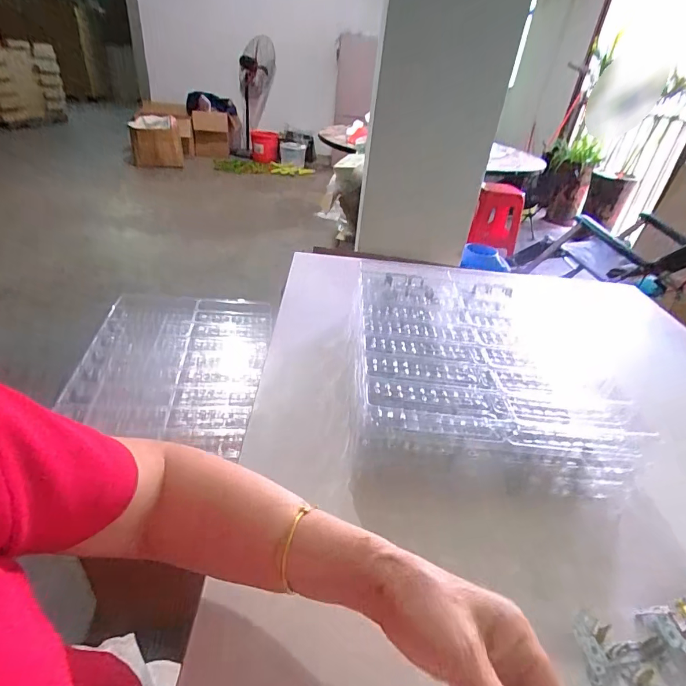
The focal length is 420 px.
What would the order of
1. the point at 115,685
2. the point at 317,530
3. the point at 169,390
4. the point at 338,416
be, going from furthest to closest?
the point at 169,390 → the point at 338,416 → the point at 115,685 → the point at 317,530

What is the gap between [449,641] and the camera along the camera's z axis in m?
0.257

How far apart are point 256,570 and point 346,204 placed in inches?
96.98

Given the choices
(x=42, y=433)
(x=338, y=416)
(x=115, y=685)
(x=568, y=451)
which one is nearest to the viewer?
(x=42, y=433)

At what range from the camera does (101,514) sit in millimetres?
302

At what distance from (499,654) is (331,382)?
441mm

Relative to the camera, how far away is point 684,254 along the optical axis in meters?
2.222

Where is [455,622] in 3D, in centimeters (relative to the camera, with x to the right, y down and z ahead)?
(6.9, 17.1, 25.9)

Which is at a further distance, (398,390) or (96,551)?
(398,390)

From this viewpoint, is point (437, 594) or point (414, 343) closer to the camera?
point (437, 594)

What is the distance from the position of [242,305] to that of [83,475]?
2.374 ft

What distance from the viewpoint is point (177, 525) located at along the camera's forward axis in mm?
350

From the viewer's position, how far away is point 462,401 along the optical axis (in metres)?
0.531

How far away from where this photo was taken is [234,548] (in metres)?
0.340

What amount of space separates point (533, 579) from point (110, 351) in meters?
0.779

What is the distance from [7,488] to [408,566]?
24.9 centimetres

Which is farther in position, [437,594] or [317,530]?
[317,530]

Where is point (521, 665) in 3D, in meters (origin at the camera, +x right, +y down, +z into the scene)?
(0.110, 0.199, 0.261)

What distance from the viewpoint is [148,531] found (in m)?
0.353

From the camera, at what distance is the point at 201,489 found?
0.347m

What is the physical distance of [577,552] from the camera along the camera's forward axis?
474 millimetres

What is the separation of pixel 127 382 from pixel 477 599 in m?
0.703

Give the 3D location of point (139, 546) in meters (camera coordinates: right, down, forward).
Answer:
(-0.171, 0.171, 0.356)
